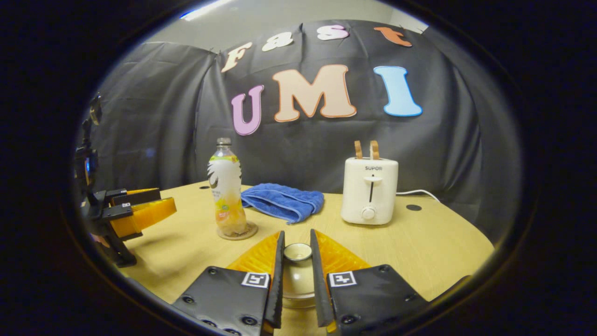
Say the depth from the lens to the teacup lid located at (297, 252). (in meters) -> 0.115
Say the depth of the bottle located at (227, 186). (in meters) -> 0.245
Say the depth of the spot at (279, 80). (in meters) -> 0.668
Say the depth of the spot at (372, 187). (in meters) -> 0.311
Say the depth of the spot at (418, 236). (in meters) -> 0.228
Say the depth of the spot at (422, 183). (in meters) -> 0.488
